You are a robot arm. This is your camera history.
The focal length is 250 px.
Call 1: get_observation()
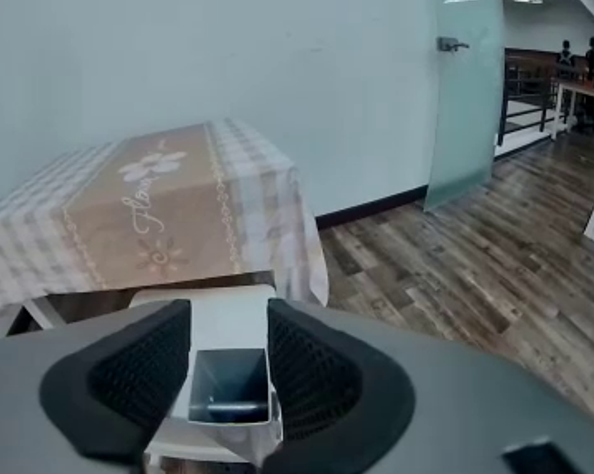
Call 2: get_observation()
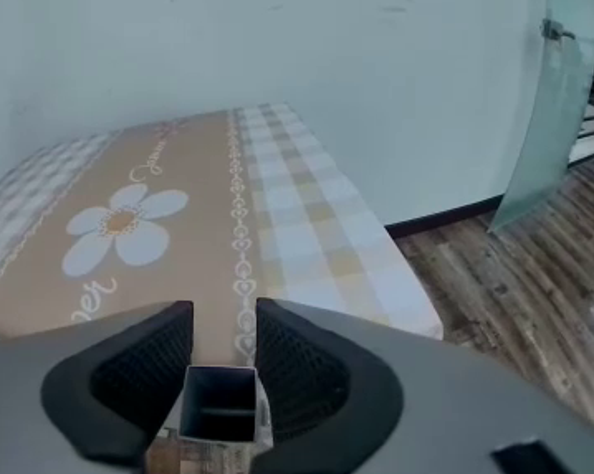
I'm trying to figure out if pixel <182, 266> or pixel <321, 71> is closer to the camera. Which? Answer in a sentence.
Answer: Between pixel <182, 266> and pixel <321, 71>, the one closer to the camera is pixel <182, 266>.
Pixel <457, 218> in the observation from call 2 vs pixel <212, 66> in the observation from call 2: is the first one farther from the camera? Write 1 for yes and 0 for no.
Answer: 1
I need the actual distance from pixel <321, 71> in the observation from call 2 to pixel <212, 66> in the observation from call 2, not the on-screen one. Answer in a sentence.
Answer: Measured in 3D, the distance from pixel <321, 71> in the observation from call 2 to pixel <212, 66> in the observation from call 2 is 12.7 in.
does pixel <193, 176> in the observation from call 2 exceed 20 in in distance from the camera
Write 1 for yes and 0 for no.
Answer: 0
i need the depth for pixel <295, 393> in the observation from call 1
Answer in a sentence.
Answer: The camera sees pixel <295, 393> in the observation from call 1 at a depth of 3.9 in.
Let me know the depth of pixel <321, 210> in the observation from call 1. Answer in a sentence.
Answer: Pixel <321, 210> in the observation from call 1 lies at roughly 56.7 in from the camera.
